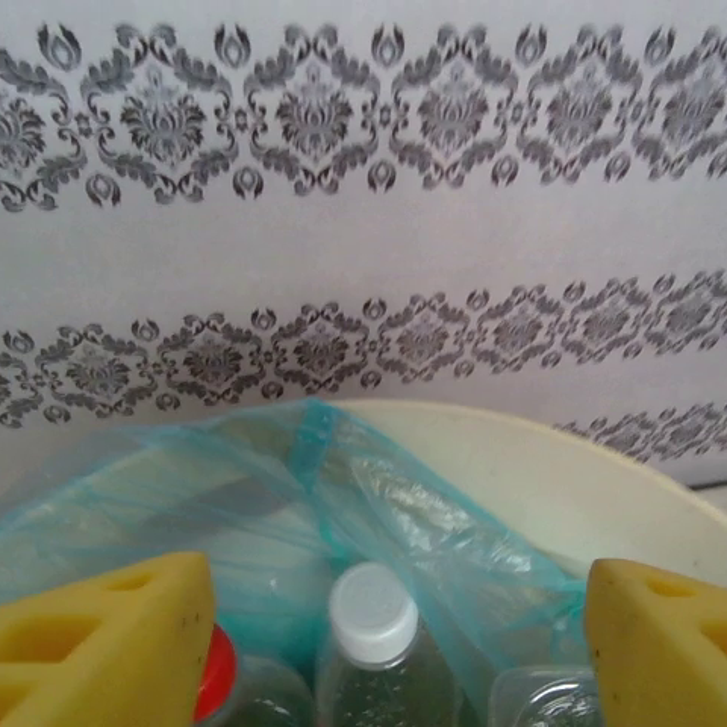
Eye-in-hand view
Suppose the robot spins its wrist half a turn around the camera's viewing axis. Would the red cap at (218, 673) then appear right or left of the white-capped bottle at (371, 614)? Right
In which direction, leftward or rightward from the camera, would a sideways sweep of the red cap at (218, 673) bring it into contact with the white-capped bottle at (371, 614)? Rightward
